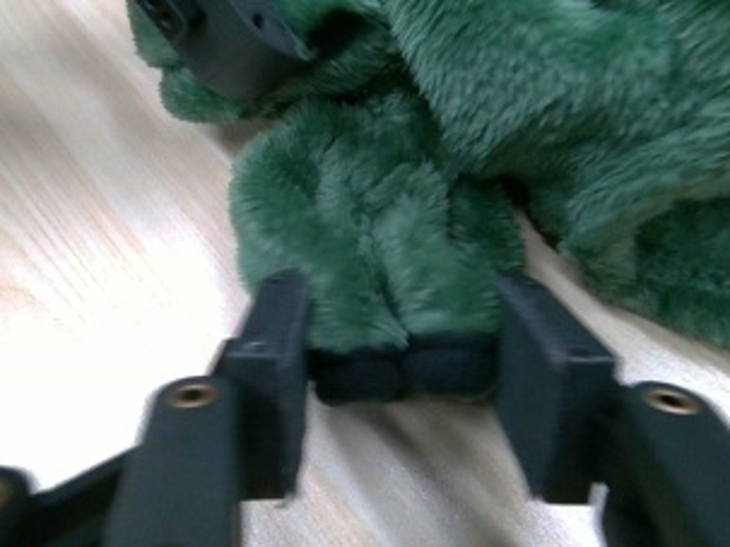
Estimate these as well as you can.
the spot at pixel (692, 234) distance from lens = 0.12 m
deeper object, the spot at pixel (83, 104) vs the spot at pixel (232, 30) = the spot at pixel (83, 104)
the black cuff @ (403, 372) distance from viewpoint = 0.09 m
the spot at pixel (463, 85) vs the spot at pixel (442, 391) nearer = the spot at pixel (442, 391)
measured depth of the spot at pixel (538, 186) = 0.11 m
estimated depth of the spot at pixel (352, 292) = 0.09 m
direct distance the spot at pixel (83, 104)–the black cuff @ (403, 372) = 0.16 m
